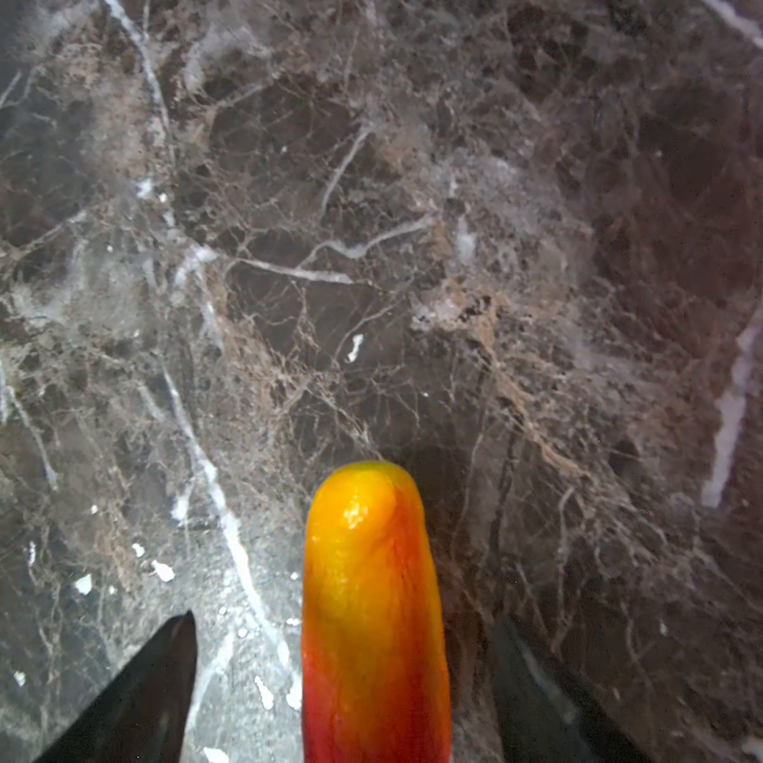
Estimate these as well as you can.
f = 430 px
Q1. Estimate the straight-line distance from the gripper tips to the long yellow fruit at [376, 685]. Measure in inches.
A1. Around 0.5 in to the long yellow fruit at [376, 685].

